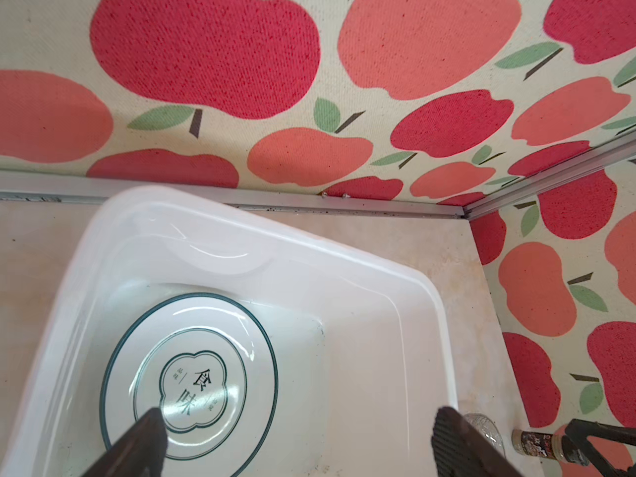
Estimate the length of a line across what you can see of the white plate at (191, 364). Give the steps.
True size ≈ 18.0 cm
Edge pixels: (127, 331), (255, 453)
Apparent size = √((255 - 127)² + (453 - 331)²) = 177 px
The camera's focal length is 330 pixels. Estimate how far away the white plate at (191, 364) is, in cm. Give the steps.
Depth = focal length · true size / apparent size = 330 · 18.0 / 177 = 33.6 cm
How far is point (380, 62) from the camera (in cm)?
32.7
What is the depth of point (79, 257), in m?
0.19
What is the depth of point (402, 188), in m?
0.64
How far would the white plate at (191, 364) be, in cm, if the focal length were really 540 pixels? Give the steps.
Depth = focal length · true size / apparent size = 540 · 18.0 / 177 = 54.9 cm
